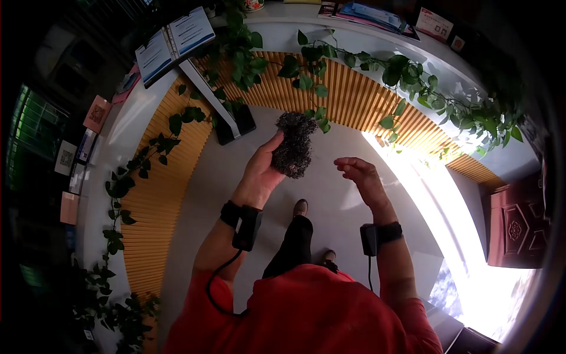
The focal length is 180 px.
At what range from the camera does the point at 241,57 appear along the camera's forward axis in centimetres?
82.4

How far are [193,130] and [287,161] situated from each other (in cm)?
132.3

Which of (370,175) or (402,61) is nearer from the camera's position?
(370,175)

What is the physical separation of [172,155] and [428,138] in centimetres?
199.0

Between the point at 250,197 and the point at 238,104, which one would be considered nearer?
the point at 250,197

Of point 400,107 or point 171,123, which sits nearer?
point 400,107

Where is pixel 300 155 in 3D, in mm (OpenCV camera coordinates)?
(30, -32, 296)

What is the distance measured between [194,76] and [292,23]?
625mm

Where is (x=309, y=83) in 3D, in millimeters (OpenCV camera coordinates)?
(154, -522, 936)

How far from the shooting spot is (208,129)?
1509 millimetres

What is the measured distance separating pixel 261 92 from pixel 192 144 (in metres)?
0.736

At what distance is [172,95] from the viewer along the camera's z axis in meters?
0.993

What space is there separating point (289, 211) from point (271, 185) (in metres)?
0.919

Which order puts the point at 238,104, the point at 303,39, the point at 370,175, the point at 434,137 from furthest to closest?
1. the point at 238,104
2. the point at 434,137
3. the point at 303,39
4. the point at 370,175

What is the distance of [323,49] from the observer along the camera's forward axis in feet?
2.105

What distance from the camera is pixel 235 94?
145.6cm

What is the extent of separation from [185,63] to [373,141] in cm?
139.7

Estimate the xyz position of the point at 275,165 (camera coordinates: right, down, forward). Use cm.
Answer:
(-1.2, -1.8, 30.5)

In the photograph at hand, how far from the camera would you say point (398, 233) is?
0.306m

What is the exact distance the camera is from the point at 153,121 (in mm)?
930

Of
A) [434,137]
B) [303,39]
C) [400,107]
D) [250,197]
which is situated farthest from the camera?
[434,137]

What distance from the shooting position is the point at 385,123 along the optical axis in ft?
2.837

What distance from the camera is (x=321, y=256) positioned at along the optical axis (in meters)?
1.076
